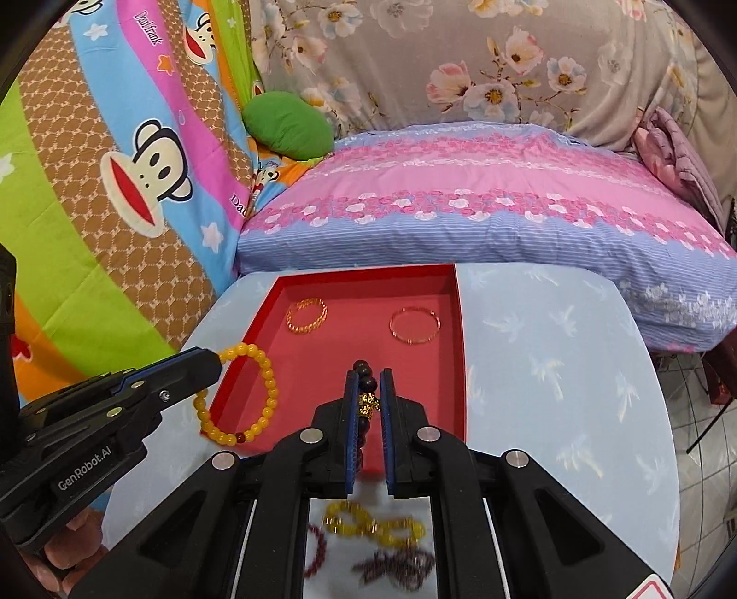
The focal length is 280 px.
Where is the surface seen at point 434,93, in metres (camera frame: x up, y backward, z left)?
(0.817, -0.828, -0.242)

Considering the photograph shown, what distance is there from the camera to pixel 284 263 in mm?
539

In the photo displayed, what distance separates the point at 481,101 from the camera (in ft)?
2.649

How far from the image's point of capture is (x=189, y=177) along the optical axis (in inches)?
16.48

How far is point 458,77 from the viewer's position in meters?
0.747

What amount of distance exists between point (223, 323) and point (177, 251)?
0.500 ft

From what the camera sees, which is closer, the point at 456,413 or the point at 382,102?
the point at 456,413

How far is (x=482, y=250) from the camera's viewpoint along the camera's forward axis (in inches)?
16.31

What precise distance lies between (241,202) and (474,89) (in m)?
0.913

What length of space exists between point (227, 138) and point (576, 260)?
0.786 metres

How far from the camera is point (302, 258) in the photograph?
20.47 inches

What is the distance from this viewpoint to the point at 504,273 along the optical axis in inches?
14.42

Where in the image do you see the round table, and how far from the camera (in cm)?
(552, 369), 24.9 cm

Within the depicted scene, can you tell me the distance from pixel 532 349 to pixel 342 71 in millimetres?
1120

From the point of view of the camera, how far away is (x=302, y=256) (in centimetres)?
51.6

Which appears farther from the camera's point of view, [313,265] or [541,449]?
[313,265]

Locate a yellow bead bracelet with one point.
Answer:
(258, 396)

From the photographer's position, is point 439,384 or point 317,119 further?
point 317,119

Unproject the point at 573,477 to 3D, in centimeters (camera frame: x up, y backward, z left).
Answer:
(-14.4, -16.8, -17.6)
